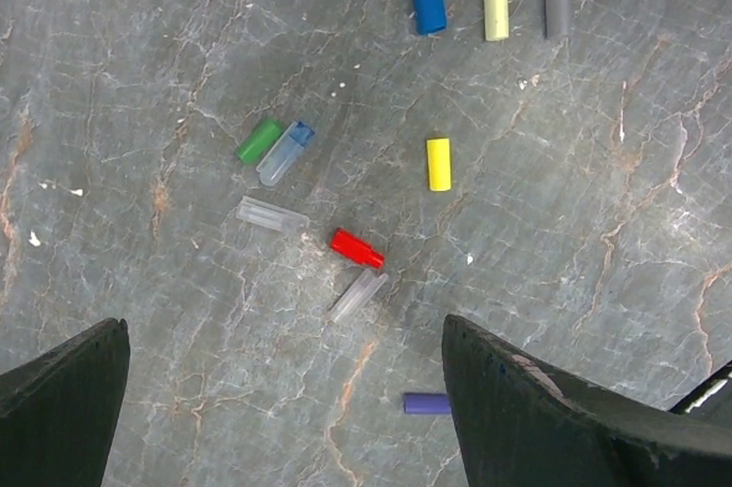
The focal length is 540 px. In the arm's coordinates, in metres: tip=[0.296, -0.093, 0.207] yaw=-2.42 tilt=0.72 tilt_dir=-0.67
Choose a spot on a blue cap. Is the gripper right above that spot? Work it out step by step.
Blue cap: pixel (429, 5)
Going straight down, the gripper lands at: (332, 236)
Gap right in the picture ~ 0.053 m
Gap up in the picture ~ 0.131 m
Picture right, in the arm's axes = (cos(yaw), sin(yaw)) = (cos(-2.42), sin(-2.42)) = (-0.751, -0.661)
Picture up, in the arm's axes = (-sin(yaw), cos(yaw)) = (0.661, -0.751)
Move = gap right * picture right + gap up * picture up = 0.053 * (-0.751, -0.661) + 0.131 * (0.661, -0.751) = (0.047, -0.133) m
New position = tip + move = (0.296, -0.093) + (0.047, -0.133) = (0.343, -0.226) m
Distance to move = sqrt(0.047**2 + (-0.133)**2) = 0.141 m
Lined up (within 0.02 m)? 0.141 >= 0.02, so no
